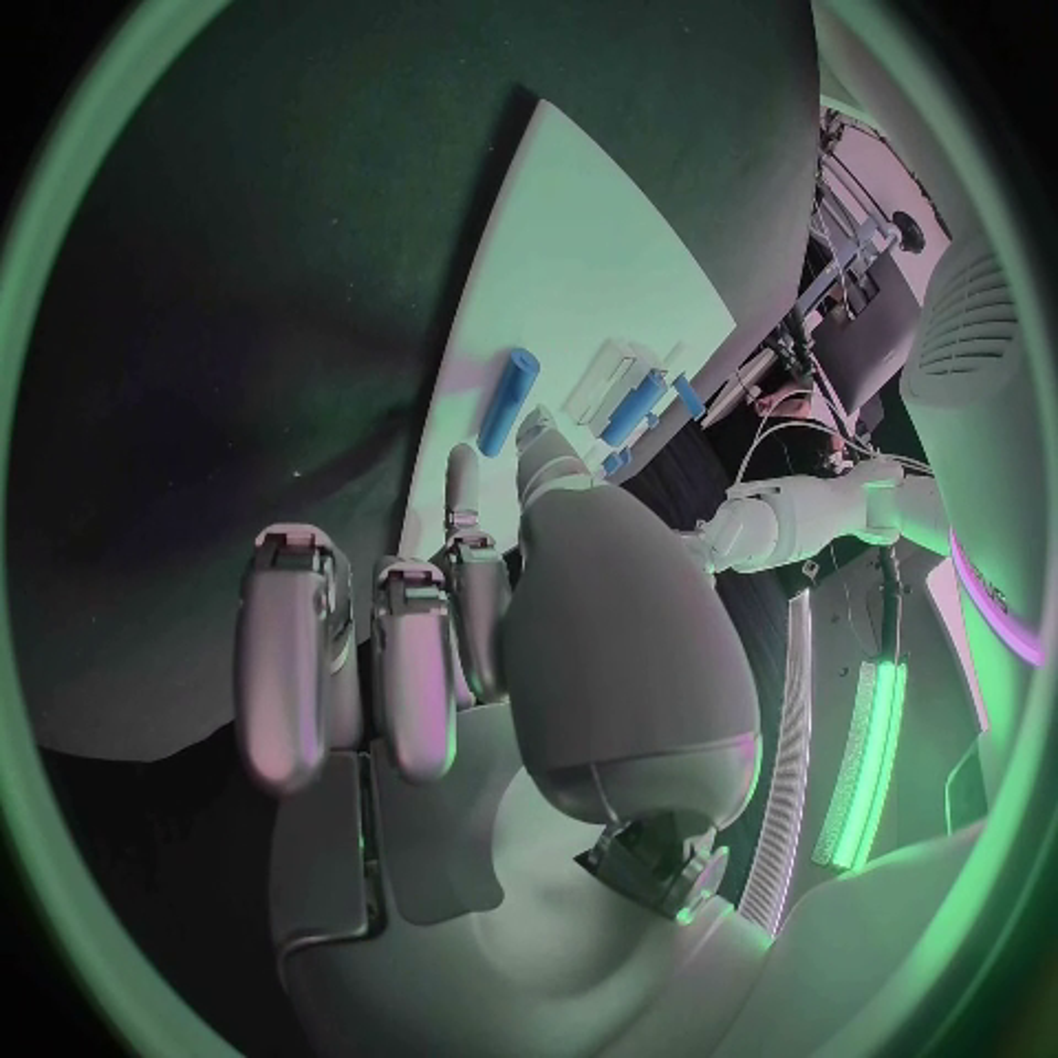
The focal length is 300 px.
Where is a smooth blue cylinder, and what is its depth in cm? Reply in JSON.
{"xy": [523, 369], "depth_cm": 11.7}
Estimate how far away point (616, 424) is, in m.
0.217
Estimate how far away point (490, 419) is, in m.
0.139
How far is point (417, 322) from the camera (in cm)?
9.2
